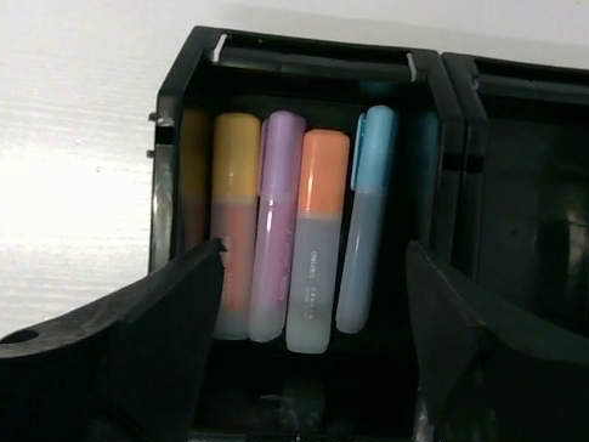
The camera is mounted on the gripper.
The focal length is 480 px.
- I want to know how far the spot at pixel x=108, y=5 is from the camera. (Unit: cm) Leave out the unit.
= 25.1
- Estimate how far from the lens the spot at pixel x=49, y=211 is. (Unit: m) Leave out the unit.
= 0.263
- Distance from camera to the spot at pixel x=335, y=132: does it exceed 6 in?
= Yes.
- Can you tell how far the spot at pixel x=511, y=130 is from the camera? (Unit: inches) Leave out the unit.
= 10.1
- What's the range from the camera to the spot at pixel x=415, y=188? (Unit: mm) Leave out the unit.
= 209
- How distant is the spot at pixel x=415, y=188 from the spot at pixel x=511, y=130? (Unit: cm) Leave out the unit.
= 9.1
